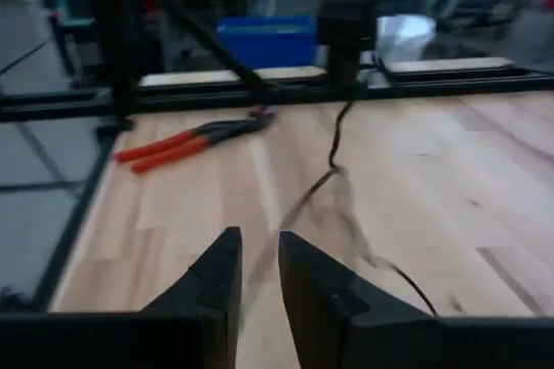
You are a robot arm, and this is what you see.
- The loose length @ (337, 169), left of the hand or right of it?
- Right.
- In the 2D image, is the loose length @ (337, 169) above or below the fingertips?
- Above.
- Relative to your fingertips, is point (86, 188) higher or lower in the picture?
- Higher.
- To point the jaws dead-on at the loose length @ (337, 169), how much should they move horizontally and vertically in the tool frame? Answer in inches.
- 4.6 in to the right, 2.5 in down.
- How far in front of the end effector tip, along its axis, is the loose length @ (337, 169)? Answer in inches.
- Around 11.1 in.
